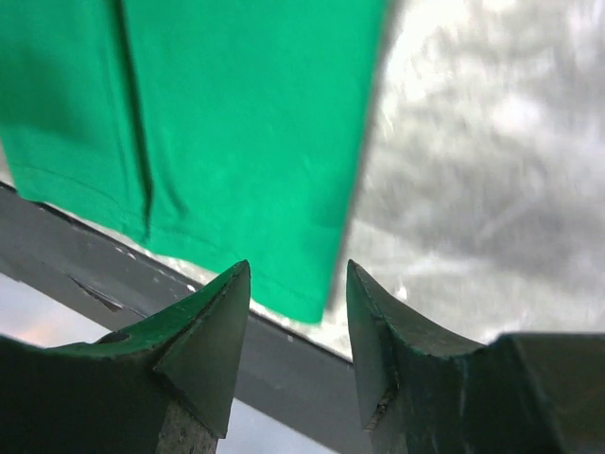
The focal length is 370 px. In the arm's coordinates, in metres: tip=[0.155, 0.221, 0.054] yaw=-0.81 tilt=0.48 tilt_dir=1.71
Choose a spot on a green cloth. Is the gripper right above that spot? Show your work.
Green cloth: pixel (196, 127)
Going straight down, the gripper lands at: (333, 219)
Gap right in the image ≈ -0.071 m
Gap up in the image ≈ 0.037 m
Image right, in the arm's axes = (cos(yaw), sin(yaw)) = (cos(-0.81), sin(-0.81)) = (0.689, -0.724)
Image up, in the arm's axes = (-sin(yaw), cos(yaw)) = (0.724, 0.689)
Move = gap right × image right + gap up × image up = -0.071 × (0.689, -0.724) + 0.037 × (0.724, 0.689) = (-0.022, 0.077) m
Target = tip + move = (0.155, 0.221) + (-0.022, 0.077) = (0.133, 0.298) m
Length of the move = √((-0.022)² + 0.077²) = 0.080 m
Lined up (within 0.02 m)? 0.080 ≥ 0.02, so no
